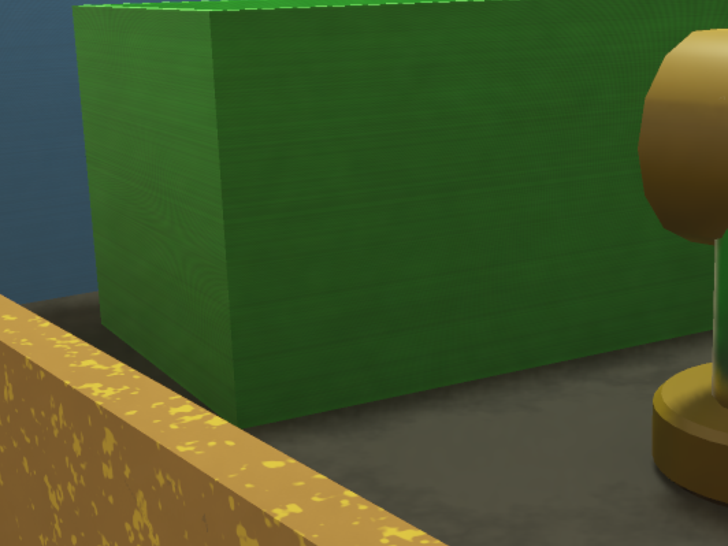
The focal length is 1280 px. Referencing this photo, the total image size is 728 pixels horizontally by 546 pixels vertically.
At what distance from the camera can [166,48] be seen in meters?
0.709

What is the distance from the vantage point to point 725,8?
2.598ft

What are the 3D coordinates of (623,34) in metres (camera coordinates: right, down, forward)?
(0.155, -0.143, 0.759)

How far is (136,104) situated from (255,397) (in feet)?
0.656

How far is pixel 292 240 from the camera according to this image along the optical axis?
0.686 metres

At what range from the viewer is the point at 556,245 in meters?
0.766

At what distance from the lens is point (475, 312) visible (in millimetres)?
748

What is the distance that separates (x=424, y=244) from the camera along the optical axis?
0.724 m

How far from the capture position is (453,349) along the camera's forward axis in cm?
74.6

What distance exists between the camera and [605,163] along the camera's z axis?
771mm

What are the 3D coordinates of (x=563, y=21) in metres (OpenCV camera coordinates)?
(0.116, -0.146, 0.738)

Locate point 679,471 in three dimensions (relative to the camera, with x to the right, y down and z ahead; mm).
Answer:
(145, 91, 579)

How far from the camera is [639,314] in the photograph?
80.6cm

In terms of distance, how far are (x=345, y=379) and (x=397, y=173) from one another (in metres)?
0.119
